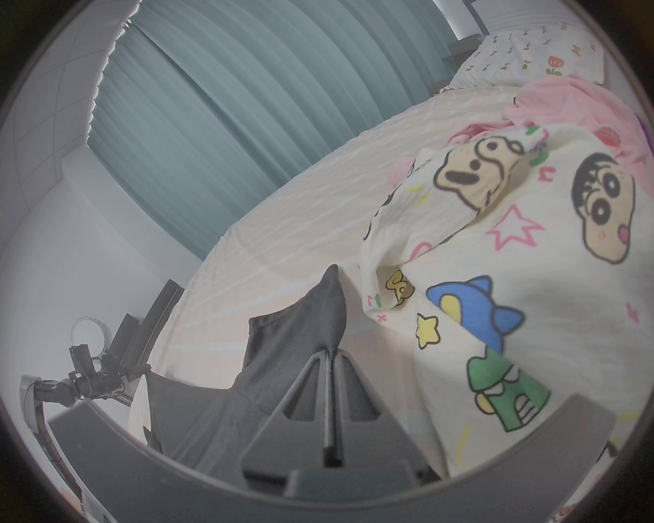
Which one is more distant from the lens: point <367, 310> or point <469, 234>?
point <367, 310>

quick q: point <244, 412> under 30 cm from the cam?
yes

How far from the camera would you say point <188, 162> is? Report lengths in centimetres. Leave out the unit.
117.1

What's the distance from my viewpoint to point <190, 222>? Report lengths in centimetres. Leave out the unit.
167.9

